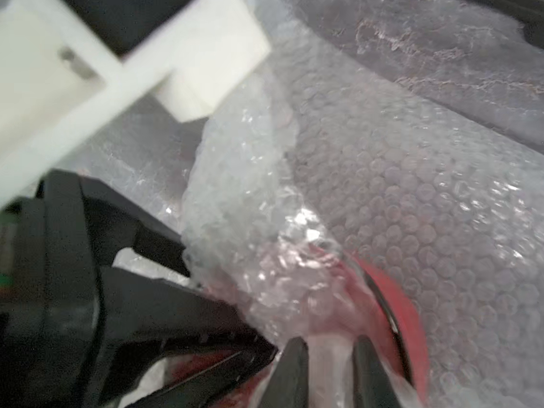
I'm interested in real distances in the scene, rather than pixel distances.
From point (111, 397) to point (391, 79) it is 0.227 m.
From where the picture was taken, point (111, 397) is about 0.096 m away.
Of point (253, 380) and point (391, 79), the one farther from the camera is point (391, 79).
The camera is separated from point (396, 69) by 0.226 m.
The camera sees point (471, 141) at a depth of 0.198 m.
